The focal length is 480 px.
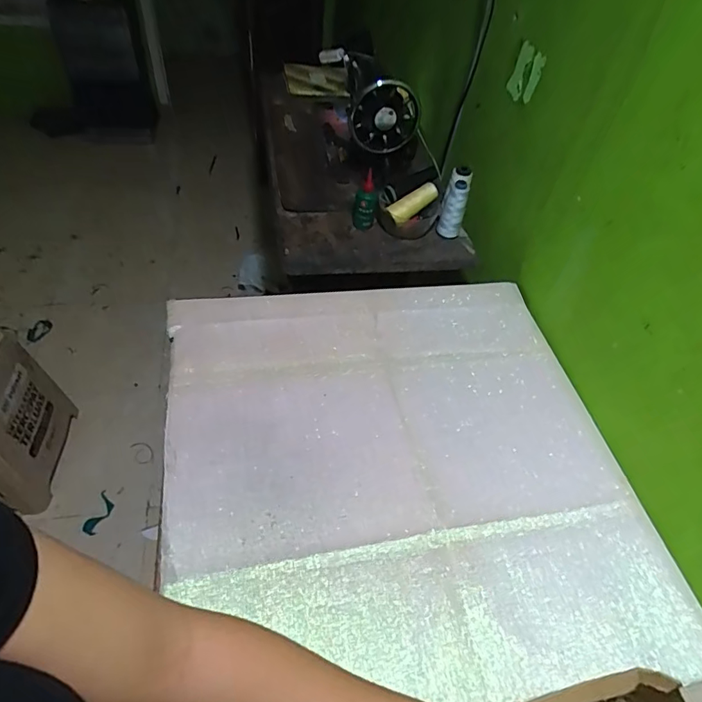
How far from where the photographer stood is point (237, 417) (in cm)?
67.0

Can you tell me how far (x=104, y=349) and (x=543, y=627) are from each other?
1641 mm

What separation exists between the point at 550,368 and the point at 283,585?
1.708 ft

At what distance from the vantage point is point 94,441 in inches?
57.24

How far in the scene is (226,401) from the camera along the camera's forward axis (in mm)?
688

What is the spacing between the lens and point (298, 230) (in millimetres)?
932

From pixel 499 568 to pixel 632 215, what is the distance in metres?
0.490

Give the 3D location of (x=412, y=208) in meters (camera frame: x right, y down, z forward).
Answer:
(0.125, -0.292, 0.980)

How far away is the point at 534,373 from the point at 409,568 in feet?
1.225

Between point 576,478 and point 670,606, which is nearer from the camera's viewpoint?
point 670,606

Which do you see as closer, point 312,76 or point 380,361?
point 380,361

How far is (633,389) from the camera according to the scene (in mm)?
636

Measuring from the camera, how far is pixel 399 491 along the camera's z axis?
0.611 meters

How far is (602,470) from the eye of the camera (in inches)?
26.24

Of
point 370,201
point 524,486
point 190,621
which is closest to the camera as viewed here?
point 190,621

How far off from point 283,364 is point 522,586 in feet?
1.420

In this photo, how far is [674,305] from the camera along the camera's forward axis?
574 millimetres

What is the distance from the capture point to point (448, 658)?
1.629 ft

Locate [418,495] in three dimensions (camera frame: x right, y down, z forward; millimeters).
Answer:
(85, 184, 610)

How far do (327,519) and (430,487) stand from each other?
0.140 metres

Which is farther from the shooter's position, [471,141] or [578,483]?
[471,141]

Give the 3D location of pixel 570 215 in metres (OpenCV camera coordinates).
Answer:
(0.352, -0.216, 0.768)

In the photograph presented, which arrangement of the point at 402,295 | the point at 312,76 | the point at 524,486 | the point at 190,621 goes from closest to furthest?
the point at 190,621 < the point at 524,486 < the point at 402,295 < the point at 312,76
